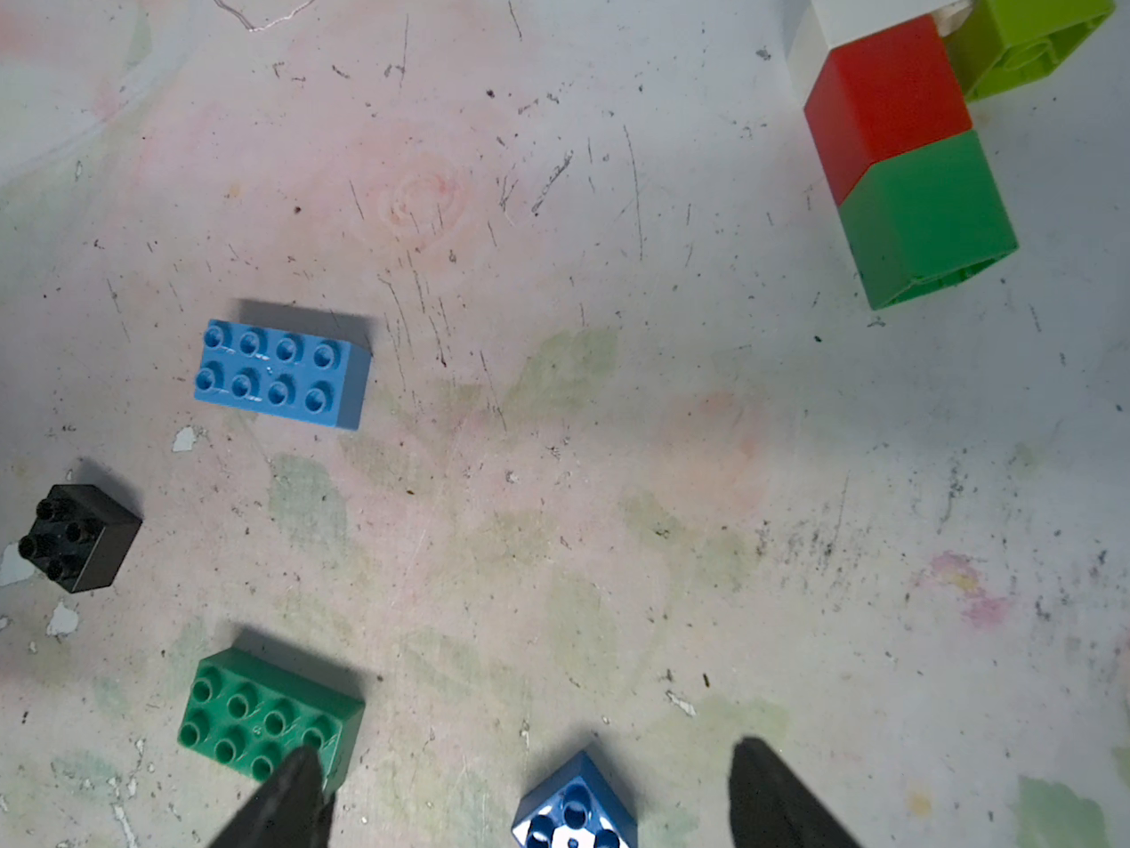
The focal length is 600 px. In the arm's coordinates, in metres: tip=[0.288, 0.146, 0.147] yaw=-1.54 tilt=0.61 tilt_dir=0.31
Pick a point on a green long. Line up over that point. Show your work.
Green long: at (270, 714)
Going straight down, the gripper lands at: (585, 613)
Gap right in the image ~ -0.115 m
Gap up in the image ~ -0.035 m
Image right, in the arm's axes = (cos(yaw), sin(yaw)) = (cos(-1.54), sin(-1.54)) = (0.031, -1.000)
Image up, in the arm's axes = (-sin(yaw), cos(yaw)) = (1.000, 0.031)
Move = gap right * image right + gap up * image up = -0.115 * (0.031, -1.000) + (-0.035) * (1.000, 0.031) = (-0.039, 0.114) m
Goal = tip + move = (0.288, 0.146) + (-0.039, 0.114) = (0.249, 0.260) m
Length of the move = sqrt((-0.039)**2 + 0.114**2) = 0.120 m
Lined up before moving (within 0.02 m)? 0.120 >= 0.02, so no
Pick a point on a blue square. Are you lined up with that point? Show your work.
Blue square: at (574, 838)
Going straight down, the gripper lands at: (585, 613)
Gap right in the image ~ -0.002 m
Gap up in the image ~ -0.066 m
Image right, in the arm's axes = (cos(yaw), sin(yaw)) = (cos(-1.54), sin(-1.54)) = (0.031, -1.000)
Image up, in the arm's axes = (-sin(yaw), cos(yaw)) = (1.000, 0.031)
Move = gap right * image right + gap up * image up = -0.002 * (0.031, -1.000) + (-0.066) * (1.000, 0.031) = (-0.066, 0.000) m
Goal = tip + move = (0.288, 0.146) + (-0.066, 0.000) = (0.222, 0.146) m
Length of the move = sqrt((-0.066)**2 + 0.000**2) = 0.066 m
Lined up (within 0.02 m)? 0.066 >= 0.02, so no
